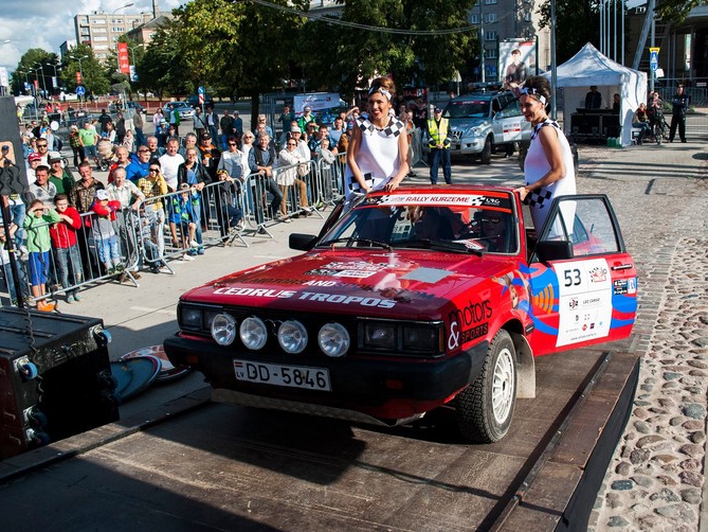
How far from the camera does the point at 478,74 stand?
65753 millimetres

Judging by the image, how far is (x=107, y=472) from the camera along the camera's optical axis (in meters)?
4.14

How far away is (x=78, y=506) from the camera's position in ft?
12.4

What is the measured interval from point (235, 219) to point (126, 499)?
888 cm

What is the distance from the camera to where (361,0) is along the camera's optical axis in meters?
27.1

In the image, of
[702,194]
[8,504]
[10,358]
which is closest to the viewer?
[8,504]

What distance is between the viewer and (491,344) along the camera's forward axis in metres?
4.30

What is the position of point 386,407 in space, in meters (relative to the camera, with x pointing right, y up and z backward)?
(0.18, -0.77, -4.05)

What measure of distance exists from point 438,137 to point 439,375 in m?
13.7

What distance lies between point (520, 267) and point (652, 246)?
7049 mm

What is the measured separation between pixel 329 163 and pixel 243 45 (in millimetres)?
15283

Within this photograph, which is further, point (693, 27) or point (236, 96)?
point (693, 27)

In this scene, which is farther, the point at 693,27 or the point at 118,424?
the point at 693,27

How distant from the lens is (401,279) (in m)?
4.44

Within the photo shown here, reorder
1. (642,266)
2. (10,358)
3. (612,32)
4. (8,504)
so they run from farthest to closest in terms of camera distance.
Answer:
(612,32), (642,266), (10,358), (8,504)

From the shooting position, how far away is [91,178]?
1050 cm

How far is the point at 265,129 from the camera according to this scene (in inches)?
610

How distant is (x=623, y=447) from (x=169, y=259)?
8045mm

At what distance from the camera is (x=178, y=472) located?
13.5ft

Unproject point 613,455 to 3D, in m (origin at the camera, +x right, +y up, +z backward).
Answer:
(1.63, -1.19, -4.69)

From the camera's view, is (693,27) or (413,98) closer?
(413,98)

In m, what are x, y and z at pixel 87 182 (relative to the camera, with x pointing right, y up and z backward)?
(-3.68, 1.15, -10.40)

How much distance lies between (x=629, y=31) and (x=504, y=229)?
7164cm
